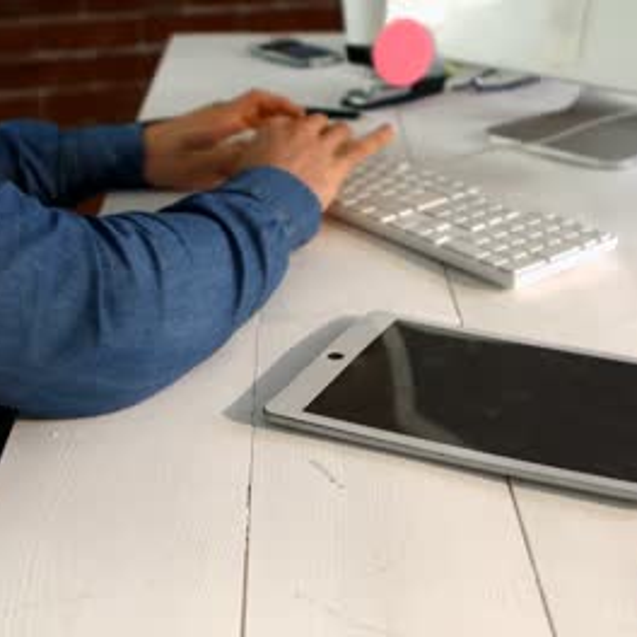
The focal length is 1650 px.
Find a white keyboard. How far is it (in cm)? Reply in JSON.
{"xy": [464, 225], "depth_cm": 123.4}
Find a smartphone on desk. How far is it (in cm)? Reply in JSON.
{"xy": [295, 54], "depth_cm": 183.7}
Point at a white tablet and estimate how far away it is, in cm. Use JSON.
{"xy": [507, 406], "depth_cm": 101.4}
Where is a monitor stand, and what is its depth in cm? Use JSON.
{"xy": [597, 131], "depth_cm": 147.7}
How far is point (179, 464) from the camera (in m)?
0.980
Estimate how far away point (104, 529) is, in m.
0.934
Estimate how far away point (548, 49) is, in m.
1.456
